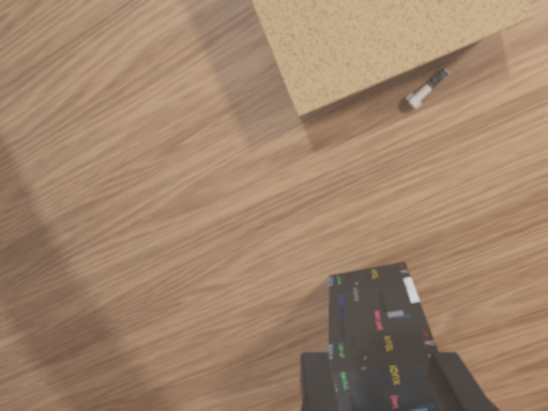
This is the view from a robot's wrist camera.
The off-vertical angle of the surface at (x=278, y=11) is 90 degrees.
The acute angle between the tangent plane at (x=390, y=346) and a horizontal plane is 90 degrees.
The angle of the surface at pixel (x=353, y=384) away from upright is 90 degrees.
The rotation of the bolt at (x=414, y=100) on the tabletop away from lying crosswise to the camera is 46 degrees.
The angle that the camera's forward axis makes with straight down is 20 degrees.
